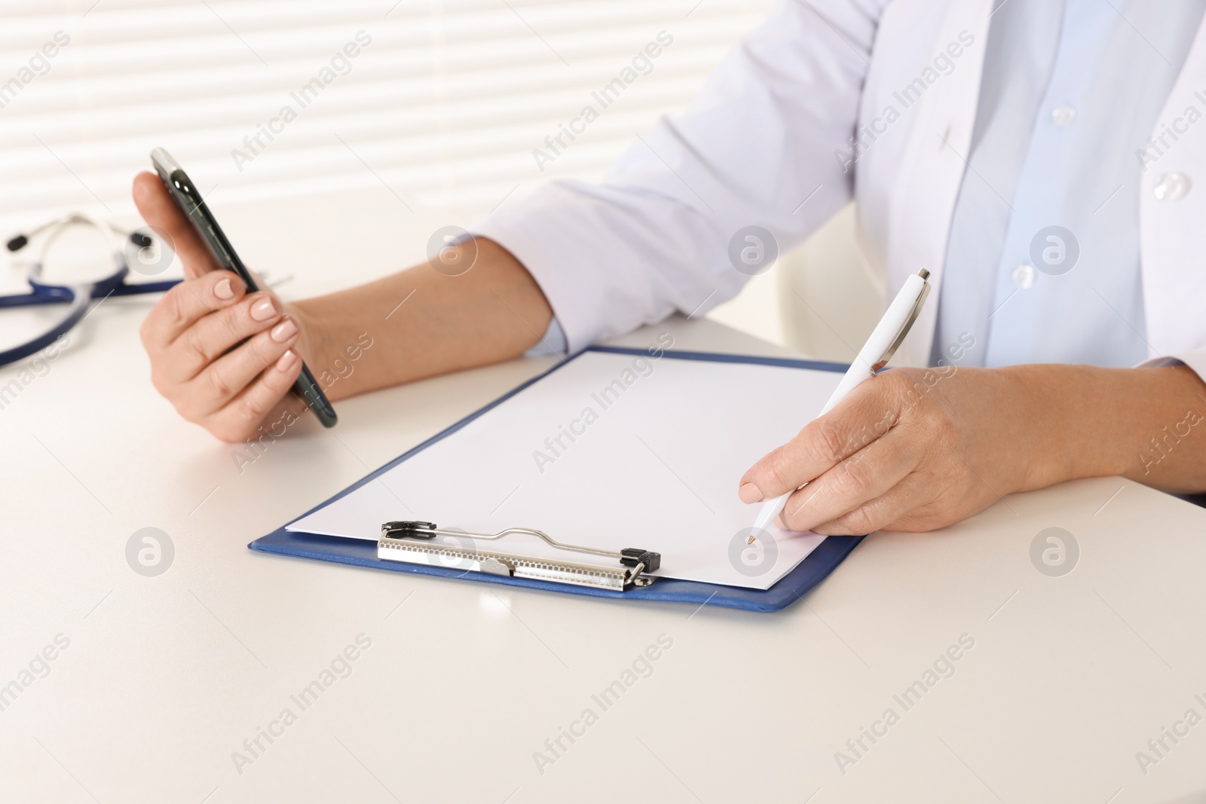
Need depth of the white pen from the camera. Report lengths in millimetres. Roughly is fine. 616 mm
Is the white pen small enough across to fit a 20 mm opening? True or false? true
The smartphone at column 228, row 261 — how long is it? Report lengths in millimetres. Roughly is fine. 154 mm
What length does the metal clipboard clip have? Report lengths in millimetres. Roughly is fine. 112 mm
